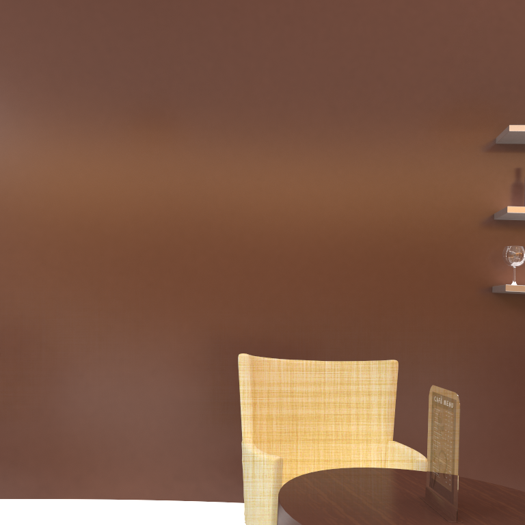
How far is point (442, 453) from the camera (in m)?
1.69
